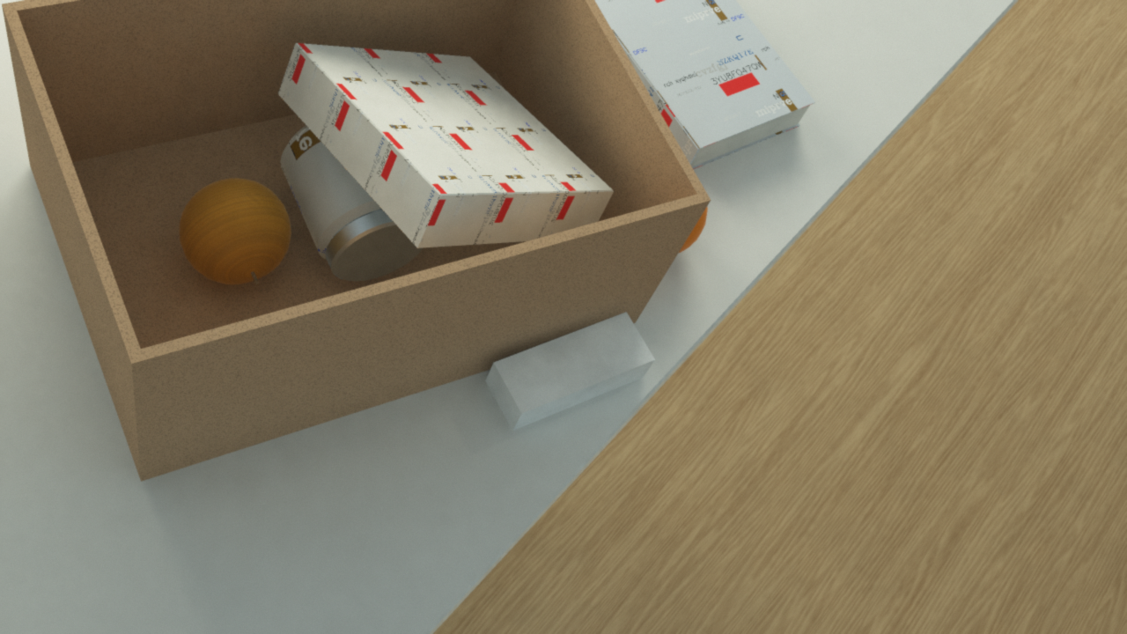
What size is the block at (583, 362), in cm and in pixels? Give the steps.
Real size ≈ 11.8 cm
Edges: (496, 399), (641, 339)
Size in pixels = √((641 - 496)² + (399 - 339)²) = 157 px
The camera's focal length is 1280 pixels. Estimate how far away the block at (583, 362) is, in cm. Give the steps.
Depth = focal length · real size / size in pixels = 1280 · 11.8 / 157 = 96.2 cm
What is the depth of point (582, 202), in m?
0.881
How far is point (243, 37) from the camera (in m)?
0.897
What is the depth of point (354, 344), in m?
0.797
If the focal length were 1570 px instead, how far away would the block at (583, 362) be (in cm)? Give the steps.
Depth = focal length · real size / size in pixels = 1570 · 11.8 / 157 = 118.0 cm
